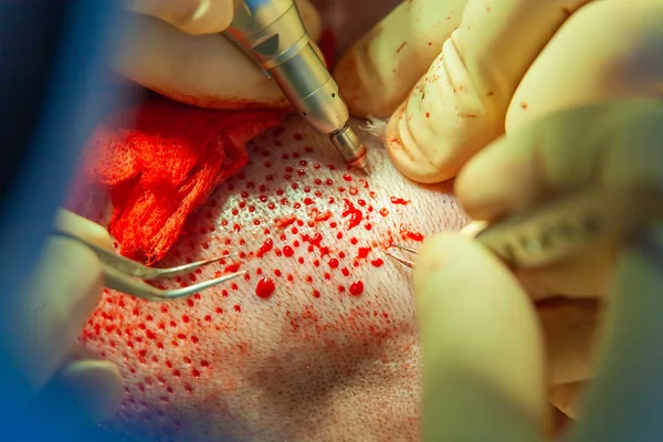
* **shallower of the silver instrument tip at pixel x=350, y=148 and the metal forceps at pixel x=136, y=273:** the metal forceps
